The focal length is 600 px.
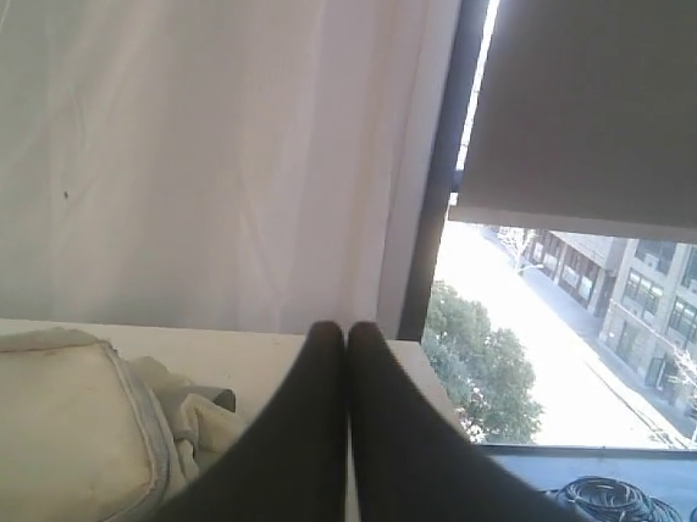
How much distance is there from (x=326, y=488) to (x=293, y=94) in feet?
2.56

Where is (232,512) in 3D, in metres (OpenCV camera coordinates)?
(-0.012, 0.025, 0.063)

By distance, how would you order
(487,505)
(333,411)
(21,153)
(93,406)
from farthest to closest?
(21,153) → (93,406) → (333,411) → (487,505)

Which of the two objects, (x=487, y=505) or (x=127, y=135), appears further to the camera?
(x=127, y=135)

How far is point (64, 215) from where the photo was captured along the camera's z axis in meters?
0.79

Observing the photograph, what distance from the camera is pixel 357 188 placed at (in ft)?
2.94

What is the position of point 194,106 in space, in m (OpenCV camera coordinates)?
(-0.202, -0.202, 0.773)

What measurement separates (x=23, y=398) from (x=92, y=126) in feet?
1.29

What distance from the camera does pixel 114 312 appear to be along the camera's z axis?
86.5cm

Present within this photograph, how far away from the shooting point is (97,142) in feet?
2.49

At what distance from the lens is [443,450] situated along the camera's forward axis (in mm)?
76

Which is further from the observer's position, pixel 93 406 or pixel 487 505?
pixel 93 406

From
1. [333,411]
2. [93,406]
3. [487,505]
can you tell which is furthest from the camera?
[93,406]

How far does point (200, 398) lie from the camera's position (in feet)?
1.83

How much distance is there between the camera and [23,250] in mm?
792

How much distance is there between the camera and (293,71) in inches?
31.18

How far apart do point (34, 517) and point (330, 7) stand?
0.65 m

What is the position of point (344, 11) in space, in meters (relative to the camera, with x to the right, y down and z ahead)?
(-0.005, -0.330, 0.778)

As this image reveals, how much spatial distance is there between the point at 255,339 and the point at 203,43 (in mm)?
405

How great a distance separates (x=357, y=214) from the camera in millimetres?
913

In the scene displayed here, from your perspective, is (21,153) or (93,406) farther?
(21,153)

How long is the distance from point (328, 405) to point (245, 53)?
2.453 ft

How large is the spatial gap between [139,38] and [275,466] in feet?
2.49
